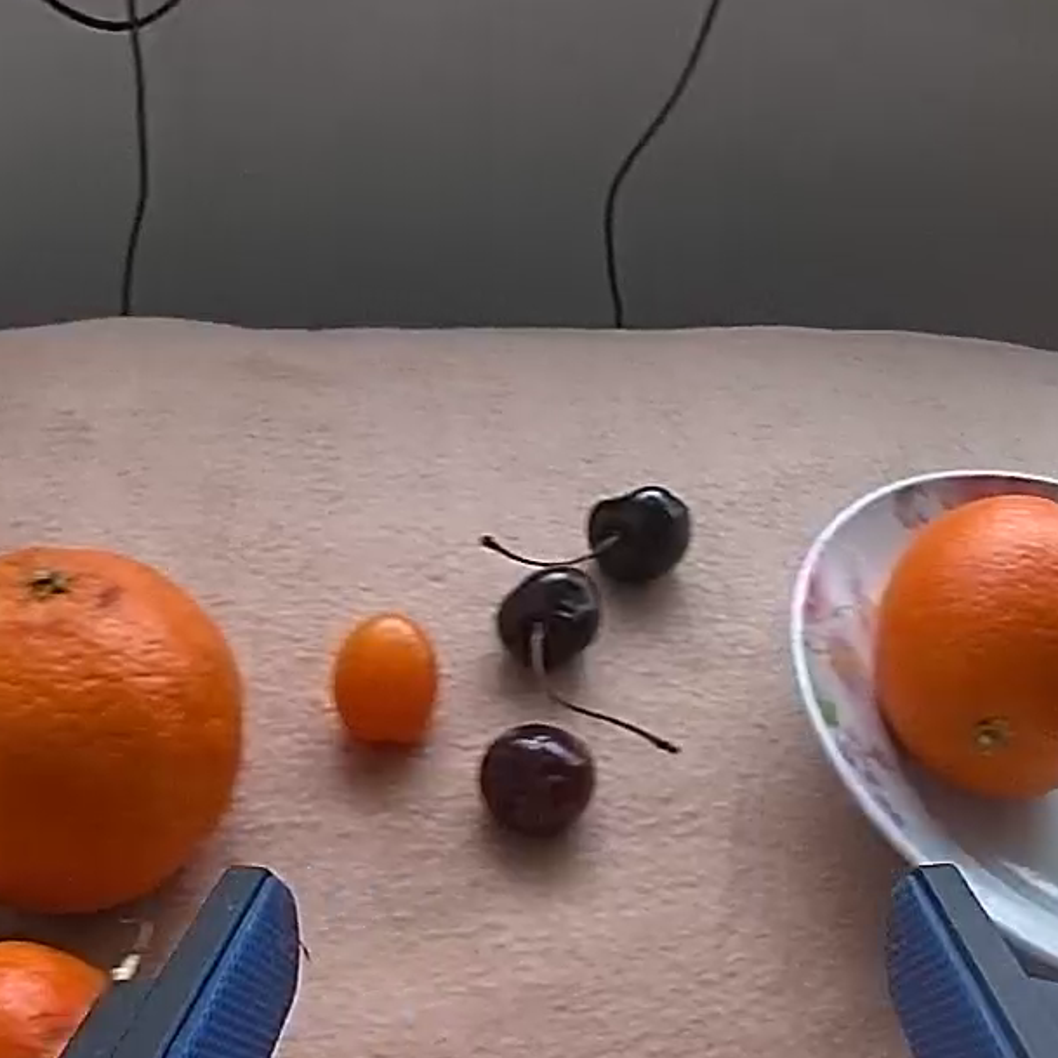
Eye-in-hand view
[request] Using column numbers that increase to the right, is the column of the kumquat the smaller number compared with the small mandarin at 2,1017?
[reply] No.
[request] Which piece, right or left, would the kumquat land in if the picture were sliced top to bottom at a point between the small mandarin at 2,1017 and the kumquat?
[reply] Right.
[request] With two side-by-side cameras at this spot, which would have the smaller pixel offset between views: the small mandarin at 2,1017 or the kumquat?
[reply] The kumquat.
[request] Applying a synthetic depth-of-field filter focused right near the lens, which would lose more detail, the small mandarin at 2,1017 or the kumquat?
[reply] The kumquat.
